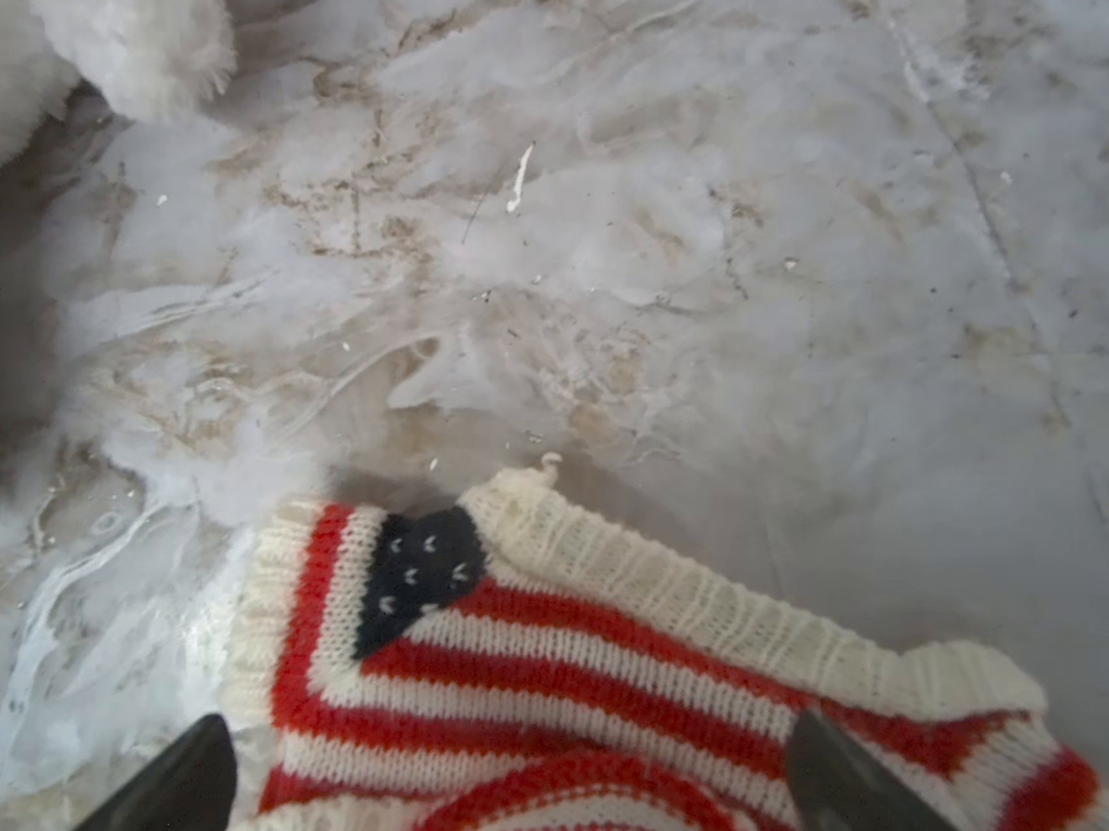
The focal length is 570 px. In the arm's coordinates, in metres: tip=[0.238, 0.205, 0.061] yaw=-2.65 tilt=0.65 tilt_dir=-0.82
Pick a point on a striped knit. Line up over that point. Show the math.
Striped knit: at (533, 732)
Spot straight below the gripper: (538, 678)
Error right in the picture ≈ -0.002 m
Error up in the picture ≈ -0.012 m
Picture right, in the arm's axes = (cos(yaw), sin(yaw)) = (cos(-2.65), sin(-2.65)) = (-0.882, -0.472)
Picture up, in the arm's axes = (-sin(yaw), cos(yaw)) = (0.472, -0.882)
Move = error right · picture right + error up · picture up = -0.002 · (-0.882, -0.472) + (-0.012) · (0.472, -0.882) = (-0.004, 0.012) m
Goal = tip + move = (0.238, 0.205) + (-0.004, 0.012) = (0.234, 0.217) m
Length of the move = √((-0.004)² + 0.012²) = 0.013 m
Lined up before the move (within 0.02 m)? 0.013 < 0.02, so yes
